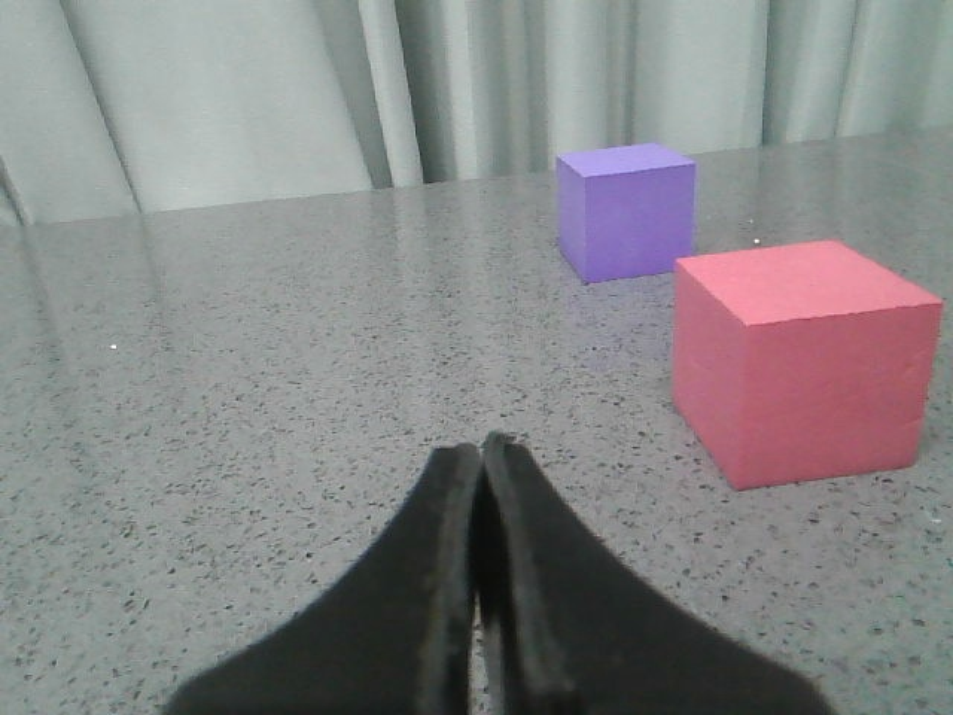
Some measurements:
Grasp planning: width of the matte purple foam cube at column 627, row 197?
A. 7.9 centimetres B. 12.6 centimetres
A
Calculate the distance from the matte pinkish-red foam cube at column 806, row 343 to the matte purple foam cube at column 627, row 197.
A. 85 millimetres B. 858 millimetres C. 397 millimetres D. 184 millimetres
D
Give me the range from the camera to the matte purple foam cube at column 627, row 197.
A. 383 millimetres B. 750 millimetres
A
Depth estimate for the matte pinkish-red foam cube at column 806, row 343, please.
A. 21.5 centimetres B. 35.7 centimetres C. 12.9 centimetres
A
